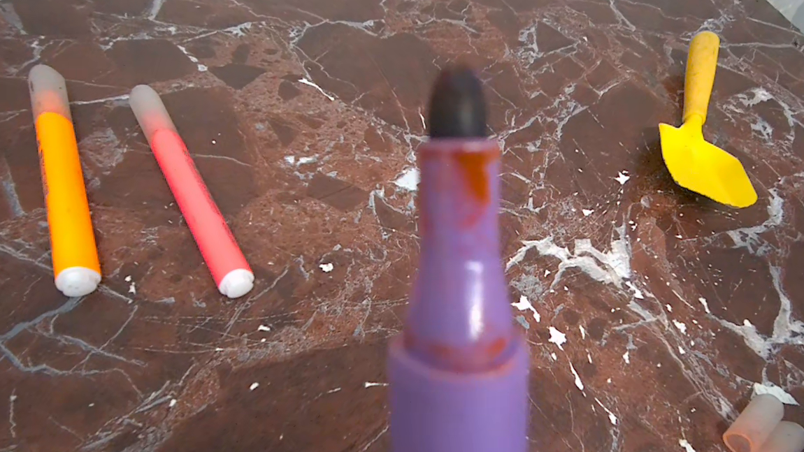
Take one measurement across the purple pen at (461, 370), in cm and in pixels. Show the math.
True size ≈ 1.4 cm
Edge pixels: (388, 370), (527, 370)
Apparent size = 527 - 388 = 139 px
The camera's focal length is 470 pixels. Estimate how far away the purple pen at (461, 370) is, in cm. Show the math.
Distance from the camera = focal length · true size / apparent size = 470 · 1.4 / 139 = 4.7 cm
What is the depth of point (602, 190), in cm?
32.9
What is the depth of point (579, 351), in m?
0.25
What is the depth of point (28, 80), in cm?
26.2
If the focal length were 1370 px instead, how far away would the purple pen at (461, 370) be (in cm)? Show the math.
Distance from the camera = focal length · true size / apparent size = 1370 · 1.4 / 139 = 13.8 cm
